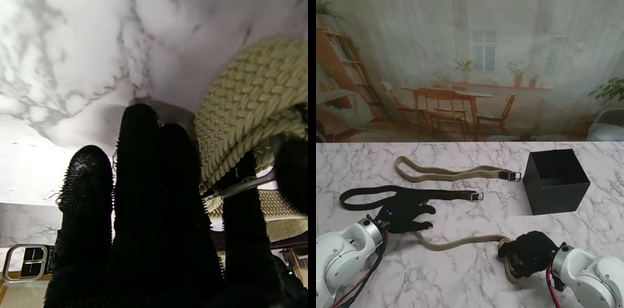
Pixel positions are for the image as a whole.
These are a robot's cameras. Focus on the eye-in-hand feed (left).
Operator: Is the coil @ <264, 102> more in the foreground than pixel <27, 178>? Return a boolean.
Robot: true
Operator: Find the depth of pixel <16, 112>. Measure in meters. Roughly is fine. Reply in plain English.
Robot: In camera coordinates, pixel <16, 112> has a depth of 0.11 m.
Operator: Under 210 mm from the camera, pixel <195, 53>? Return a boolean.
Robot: true
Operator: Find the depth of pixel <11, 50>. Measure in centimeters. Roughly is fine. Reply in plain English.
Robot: The range from the camera to pixel <11, 50> is 9 cm.
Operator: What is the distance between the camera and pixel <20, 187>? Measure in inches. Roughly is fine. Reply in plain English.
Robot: Pixel <20, 187> is at a depth of 7 in.
